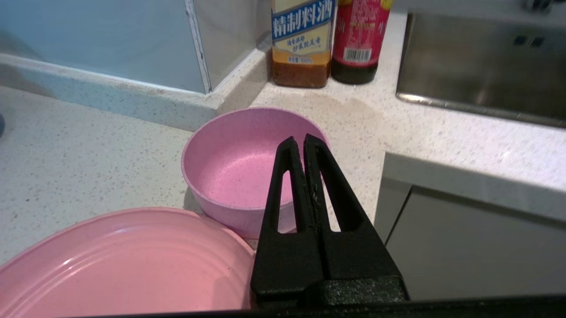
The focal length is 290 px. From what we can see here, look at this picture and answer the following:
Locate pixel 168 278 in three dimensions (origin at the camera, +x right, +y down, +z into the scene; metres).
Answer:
(-0.081, 0.083, 0.201)

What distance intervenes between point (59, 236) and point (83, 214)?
4.8 cm

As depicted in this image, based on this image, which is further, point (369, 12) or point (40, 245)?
point (369, 12)

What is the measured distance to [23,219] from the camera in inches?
9.52

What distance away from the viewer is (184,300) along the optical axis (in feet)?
0.624

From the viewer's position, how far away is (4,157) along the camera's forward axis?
297 millimetres

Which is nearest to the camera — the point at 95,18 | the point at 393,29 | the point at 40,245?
the point at 40,245

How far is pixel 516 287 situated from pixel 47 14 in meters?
0.655

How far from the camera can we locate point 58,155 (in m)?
0.299

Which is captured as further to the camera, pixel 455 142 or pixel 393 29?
pixel 393 29

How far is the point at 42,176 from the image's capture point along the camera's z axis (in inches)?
10.92

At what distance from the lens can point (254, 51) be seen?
36.3 cm

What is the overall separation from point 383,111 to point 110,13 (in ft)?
0.984

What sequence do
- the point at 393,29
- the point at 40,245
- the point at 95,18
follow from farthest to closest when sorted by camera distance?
the point at 393,29, the point at 95,18, the point at 40,245

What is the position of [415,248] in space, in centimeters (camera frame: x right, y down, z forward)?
(18.9, 12.4, 40.6)

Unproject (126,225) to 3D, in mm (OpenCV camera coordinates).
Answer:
(-121, 50, 219)

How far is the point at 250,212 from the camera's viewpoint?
0.590 ft

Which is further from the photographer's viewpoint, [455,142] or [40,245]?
[455,142]

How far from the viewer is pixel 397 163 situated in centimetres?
29.6

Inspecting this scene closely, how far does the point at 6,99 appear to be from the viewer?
0.376 m

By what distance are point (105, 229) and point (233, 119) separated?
0.133m

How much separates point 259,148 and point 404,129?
16.2 centimetres

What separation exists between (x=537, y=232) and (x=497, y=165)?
0.370ft
